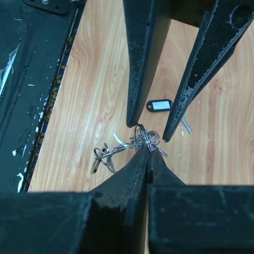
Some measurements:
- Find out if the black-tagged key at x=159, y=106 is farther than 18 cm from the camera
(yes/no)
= Yes
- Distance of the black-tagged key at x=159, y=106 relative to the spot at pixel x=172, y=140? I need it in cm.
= 6.2
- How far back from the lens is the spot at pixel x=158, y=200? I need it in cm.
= 3.3
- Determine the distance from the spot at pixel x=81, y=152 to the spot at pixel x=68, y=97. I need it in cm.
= 9.0
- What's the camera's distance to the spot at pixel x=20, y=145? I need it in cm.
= 34.3
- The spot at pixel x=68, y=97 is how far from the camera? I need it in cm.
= 37.2
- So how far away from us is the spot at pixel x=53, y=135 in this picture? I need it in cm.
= 35.3
